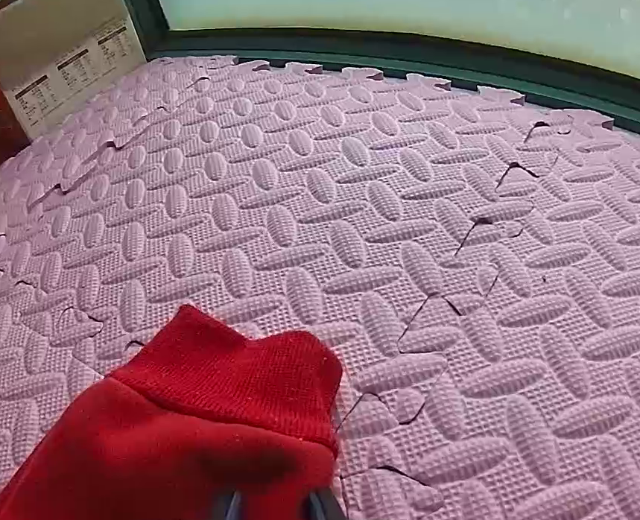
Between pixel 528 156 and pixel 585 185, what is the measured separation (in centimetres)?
3.9

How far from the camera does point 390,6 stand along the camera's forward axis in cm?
44.2

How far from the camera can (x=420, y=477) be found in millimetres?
172

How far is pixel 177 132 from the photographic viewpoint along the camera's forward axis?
0.39m

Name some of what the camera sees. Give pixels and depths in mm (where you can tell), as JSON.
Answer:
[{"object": "red trouser leg", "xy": [153, 448]}, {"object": "pink foam mat", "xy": [532, 268], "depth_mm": 237}]

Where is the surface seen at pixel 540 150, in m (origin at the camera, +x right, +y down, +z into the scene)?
(0.129, -0.068, 0.306)

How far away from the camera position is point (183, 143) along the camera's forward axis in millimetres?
377

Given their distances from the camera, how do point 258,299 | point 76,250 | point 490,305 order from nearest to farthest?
1. point 490,305
2. point 258,299
3. point 76,250

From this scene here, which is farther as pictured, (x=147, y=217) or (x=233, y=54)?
(x=233, y=54)

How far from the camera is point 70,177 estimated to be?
1.250ft

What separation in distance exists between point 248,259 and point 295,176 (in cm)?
7.1

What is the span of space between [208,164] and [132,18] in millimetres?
318

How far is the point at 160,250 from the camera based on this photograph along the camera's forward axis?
0.29 metres

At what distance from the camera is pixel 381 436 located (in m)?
0.19

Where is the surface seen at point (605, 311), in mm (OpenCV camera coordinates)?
(120, 16, 211)

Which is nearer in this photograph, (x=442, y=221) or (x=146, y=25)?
(x=442, y=221)

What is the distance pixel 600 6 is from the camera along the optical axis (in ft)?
1.10

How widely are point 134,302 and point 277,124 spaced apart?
16.9 centimetres
